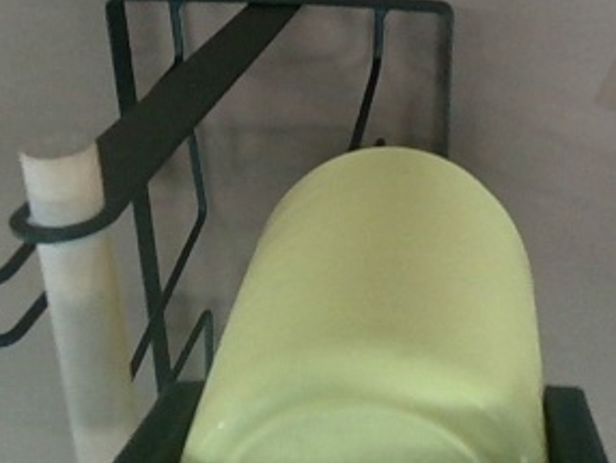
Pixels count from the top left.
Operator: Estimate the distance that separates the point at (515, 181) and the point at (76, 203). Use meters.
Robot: Approximately 0.210 m.
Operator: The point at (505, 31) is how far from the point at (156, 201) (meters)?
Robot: Approximately 0.165 m.
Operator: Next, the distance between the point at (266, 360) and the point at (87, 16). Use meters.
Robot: Approximately 0.236 m.
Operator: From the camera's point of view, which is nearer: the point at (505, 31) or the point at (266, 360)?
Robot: The point at (266, 360).
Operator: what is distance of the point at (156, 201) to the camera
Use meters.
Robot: Approximately 0.369 m.
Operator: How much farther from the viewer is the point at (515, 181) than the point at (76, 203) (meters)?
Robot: Approximately 0.168 m.
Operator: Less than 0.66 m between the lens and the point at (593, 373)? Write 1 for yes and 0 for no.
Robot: 1
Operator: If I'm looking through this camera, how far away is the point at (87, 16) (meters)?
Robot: Approximately 0.333 m.
